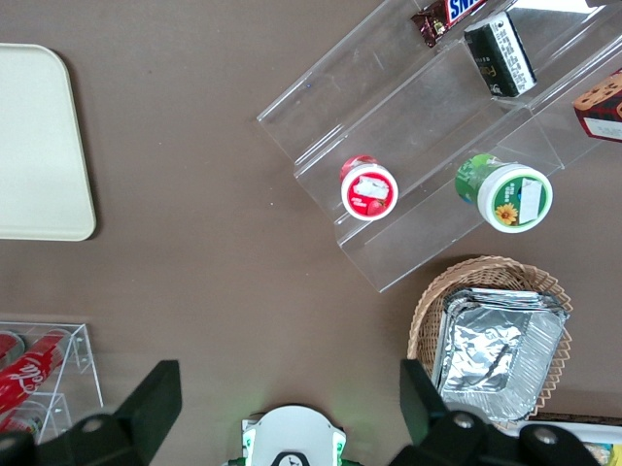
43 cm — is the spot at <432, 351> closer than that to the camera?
no
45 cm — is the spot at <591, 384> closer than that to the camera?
no
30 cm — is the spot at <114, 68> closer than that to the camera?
no
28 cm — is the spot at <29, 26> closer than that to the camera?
no
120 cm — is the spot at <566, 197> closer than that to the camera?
yes
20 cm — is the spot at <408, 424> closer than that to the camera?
yes
